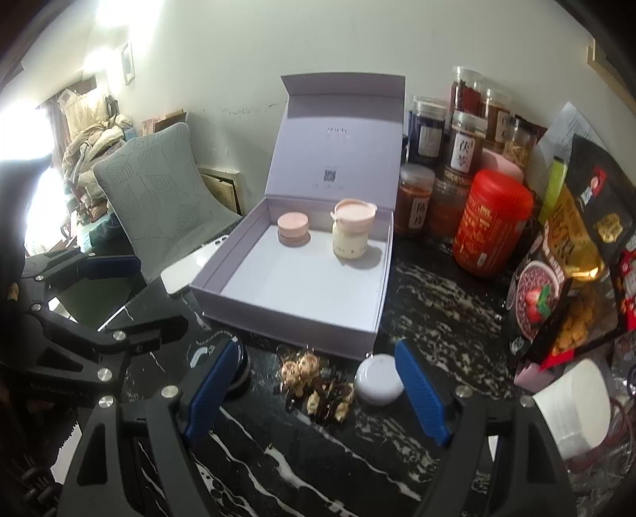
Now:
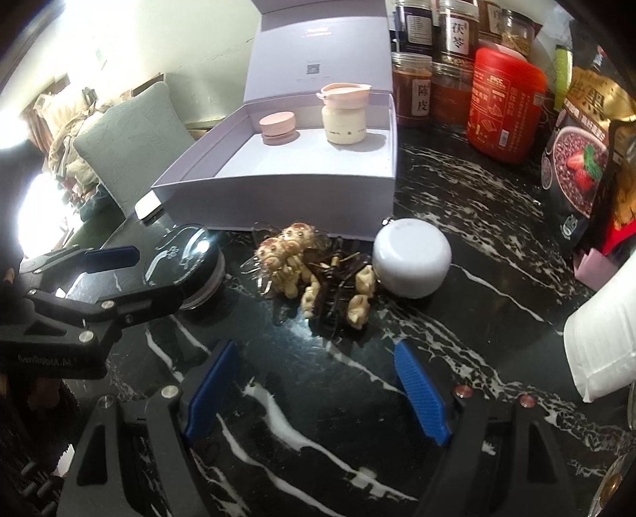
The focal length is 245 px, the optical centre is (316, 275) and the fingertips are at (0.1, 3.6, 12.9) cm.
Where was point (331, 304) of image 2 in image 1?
[325, 409]
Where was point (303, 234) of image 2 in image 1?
[313, 365]
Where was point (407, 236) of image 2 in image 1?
[378, 371]
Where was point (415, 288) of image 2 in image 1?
[379, 403]
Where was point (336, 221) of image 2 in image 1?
[333, 346]
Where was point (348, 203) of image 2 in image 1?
[343, 339]
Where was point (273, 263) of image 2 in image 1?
[292, 381]
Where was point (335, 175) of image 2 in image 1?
[333, 324]
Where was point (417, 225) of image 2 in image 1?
[387, 362]
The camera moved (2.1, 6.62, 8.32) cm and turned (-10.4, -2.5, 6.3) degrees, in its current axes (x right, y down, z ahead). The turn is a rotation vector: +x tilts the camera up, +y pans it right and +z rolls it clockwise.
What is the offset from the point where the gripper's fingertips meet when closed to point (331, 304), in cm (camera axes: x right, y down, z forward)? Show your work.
Match in image 1: (325, 409)
Lens distortion: too large to triangulate
Estimated depth: about 13.3 cm
Right of the camera = (x - centre x) * depth / focal length = (331 - 316) * 13.3 / 245 = 0.8 cm
Down from the camera = (y - centre y) * depth / focal length = (304 - 275) * 13.3 / 245 = 1.6 cm
From the fingertips = (right, down, depth) - fingertips = (0.8, 1.6, 13.3) - (0.1, 3.6, 12.9) = (0.7, -2.0, 0.4) cm
Would closing now pinch that exact spot? no
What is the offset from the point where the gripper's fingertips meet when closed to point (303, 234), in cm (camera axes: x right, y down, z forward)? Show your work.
Match in image 1: (313, 365)
Lens distortion: too large to triangulate
Estimated depth: about 14.3 cm
Right of the camera = (x - centre x) * depth / focal length = (303 - 316) * 14.3 / 245 = -0.8 cm
Down from the camera = (y - centre y) * depth / focal length = (234 - 275) * 14.3 / 245 = -2.4 cm
From the fingertips = (right, down, depth) - fingertips = (-0.8, -2.4, 14.3) - (0.1, 3.6, 12.9) = (-0.9, -6.0, 1.4) cm
Would closing now pinch that exact spot? no
